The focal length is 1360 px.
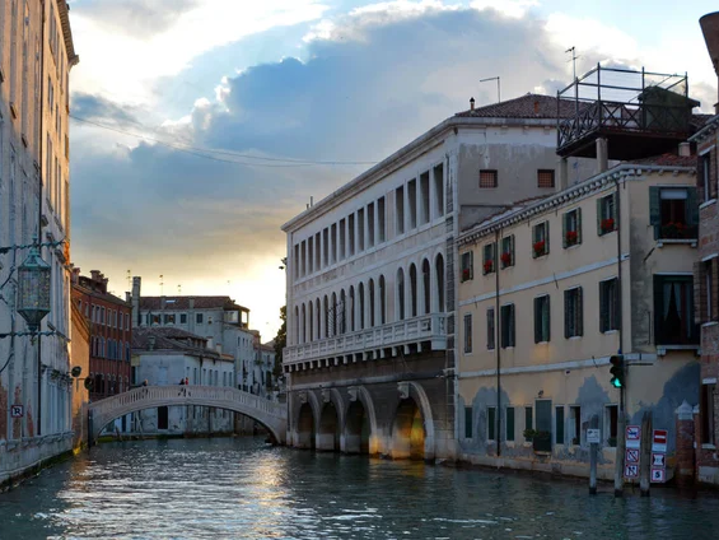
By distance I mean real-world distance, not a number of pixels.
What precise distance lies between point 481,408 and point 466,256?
494cm

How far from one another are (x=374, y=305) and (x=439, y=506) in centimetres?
2734

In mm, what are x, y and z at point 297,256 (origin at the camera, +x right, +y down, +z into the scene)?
(-3148, -675, 68817)

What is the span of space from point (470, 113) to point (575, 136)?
6758mm

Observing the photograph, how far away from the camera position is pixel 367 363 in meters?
54.2

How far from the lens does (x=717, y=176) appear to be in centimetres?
2918

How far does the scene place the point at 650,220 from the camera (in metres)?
32.0

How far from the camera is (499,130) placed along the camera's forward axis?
147 feet

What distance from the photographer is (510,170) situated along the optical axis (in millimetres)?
44868

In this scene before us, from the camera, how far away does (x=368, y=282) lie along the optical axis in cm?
5516

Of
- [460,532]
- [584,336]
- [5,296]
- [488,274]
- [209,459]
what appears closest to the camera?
[460,532]

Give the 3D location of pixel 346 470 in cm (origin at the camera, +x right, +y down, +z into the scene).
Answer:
(-40, 625, 4253)

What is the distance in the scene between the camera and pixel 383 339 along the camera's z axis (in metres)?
50.7

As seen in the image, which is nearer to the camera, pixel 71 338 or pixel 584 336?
pixel 584 336

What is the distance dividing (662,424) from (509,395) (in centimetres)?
827

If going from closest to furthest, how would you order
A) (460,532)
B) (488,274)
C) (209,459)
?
(460,532) < (488,274) < (209,459)

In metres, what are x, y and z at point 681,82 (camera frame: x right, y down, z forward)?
(9.16, -5.34, 38.77)

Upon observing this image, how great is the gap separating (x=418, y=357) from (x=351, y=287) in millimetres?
10483

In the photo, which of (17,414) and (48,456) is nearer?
(17,414)

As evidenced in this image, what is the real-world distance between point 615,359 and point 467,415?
55.4ft

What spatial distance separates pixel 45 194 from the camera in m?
41.2

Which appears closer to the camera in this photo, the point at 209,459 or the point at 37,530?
the point at 37,530

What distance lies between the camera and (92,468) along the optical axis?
44.9m
